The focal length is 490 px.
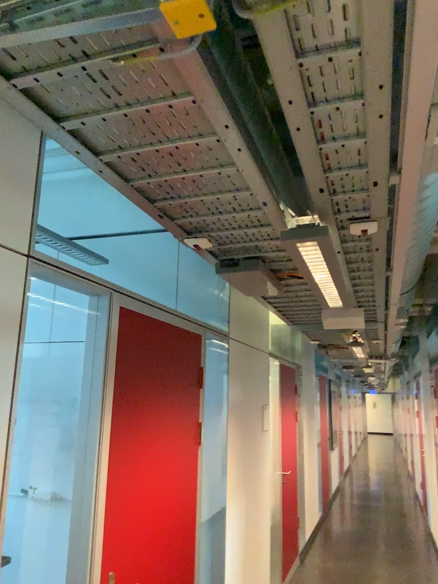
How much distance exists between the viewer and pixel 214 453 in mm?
2910

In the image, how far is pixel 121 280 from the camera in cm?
359

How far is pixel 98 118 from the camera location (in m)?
1.02

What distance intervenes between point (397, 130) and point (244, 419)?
2.85m

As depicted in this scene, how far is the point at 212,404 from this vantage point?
9.58 feet

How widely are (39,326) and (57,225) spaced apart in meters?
0.80

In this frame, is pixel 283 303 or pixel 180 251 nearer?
pixel 283 303

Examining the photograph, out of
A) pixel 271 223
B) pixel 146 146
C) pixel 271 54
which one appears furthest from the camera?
pixel 271 223

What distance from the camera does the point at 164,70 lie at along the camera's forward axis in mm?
875

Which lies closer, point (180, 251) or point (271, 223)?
point (271, 223)

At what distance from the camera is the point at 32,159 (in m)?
1.38

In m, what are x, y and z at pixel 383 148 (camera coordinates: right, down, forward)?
(0.38, -0.31, 1.11)

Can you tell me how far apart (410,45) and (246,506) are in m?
3.34

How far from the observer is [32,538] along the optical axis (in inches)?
133

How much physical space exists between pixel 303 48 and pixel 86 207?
3211 millimetres

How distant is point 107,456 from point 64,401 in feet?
6.52

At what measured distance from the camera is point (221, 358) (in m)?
3.13

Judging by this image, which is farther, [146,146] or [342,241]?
[342,241]

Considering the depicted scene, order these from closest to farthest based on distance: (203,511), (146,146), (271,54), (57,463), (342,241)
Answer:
(271,54)
(146,146)
(342,241)
(203,511)
(57,463)

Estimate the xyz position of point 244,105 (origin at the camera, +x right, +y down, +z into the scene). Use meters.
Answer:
(0.08, -0.55, 1.47)

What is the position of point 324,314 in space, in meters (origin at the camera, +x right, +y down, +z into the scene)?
(0.64, 0.18, 2.95)

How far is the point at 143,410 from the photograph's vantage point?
6.61ft

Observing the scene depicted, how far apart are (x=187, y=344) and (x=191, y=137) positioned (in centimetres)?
160
